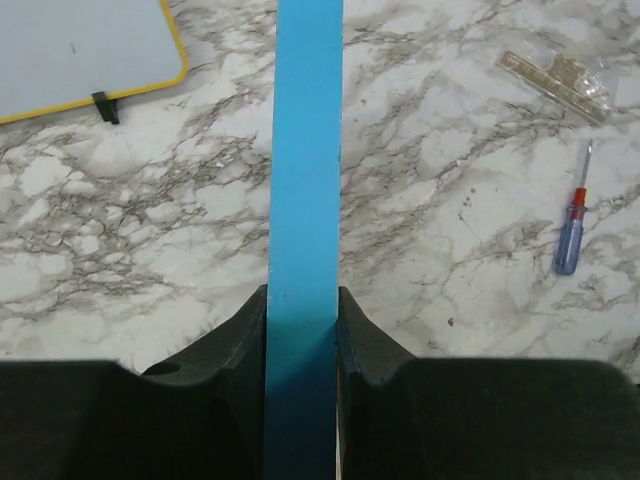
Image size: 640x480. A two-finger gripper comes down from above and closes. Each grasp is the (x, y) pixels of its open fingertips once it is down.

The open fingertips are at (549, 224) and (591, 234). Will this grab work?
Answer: Yes

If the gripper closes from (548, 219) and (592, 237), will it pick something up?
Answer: Yes

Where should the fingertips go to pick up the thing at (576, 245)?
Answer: [[554, 229], [585, 235]]

